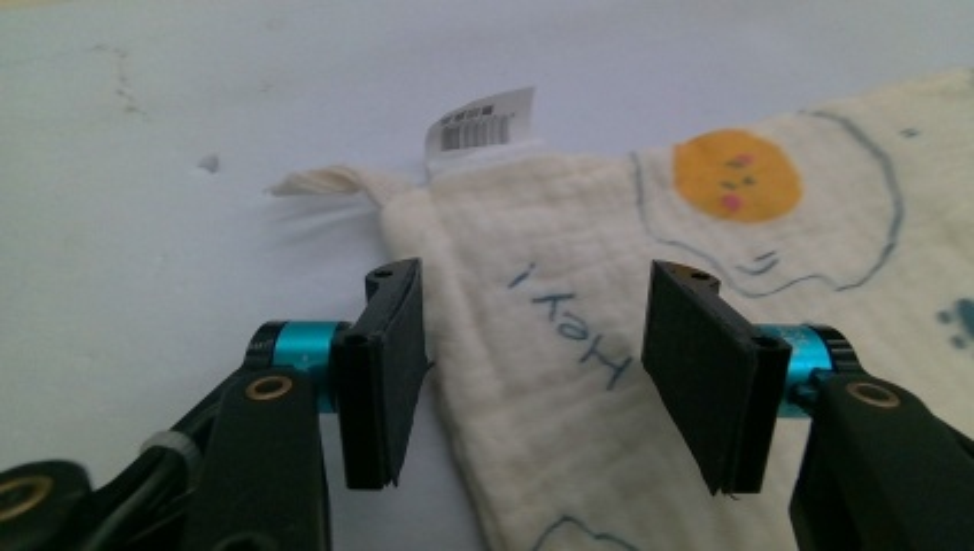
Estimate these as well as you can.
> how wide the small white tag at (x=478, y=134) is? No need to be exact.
2 centimeters
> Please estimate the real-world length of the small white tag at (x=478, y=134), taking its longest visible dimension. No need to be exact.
3 centimeters
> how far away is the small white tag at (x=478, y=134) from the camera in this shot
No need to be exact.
14 centimeters
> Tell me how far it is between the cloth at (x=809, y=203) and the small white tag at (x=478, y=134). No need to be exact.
10 centimeters
